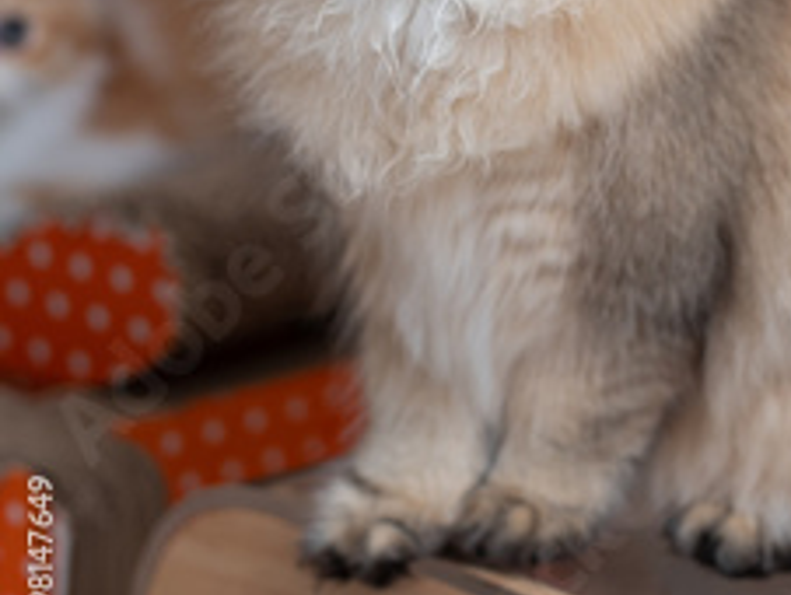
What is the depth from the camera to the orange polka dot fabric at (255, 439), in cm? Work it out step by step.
Edges: (128, 439), (356, 375)
Actual span across the line of sight ~ 8.9 cm
Span in pixels = sqrt((356 - 128)**2 + (439 - 375)**2) = 237 px
Focal length ~ 4050 px
Distance from the camera = focal length * actual span / span in pixels = 4050 * 8.9 / 237 = 152.1 cm
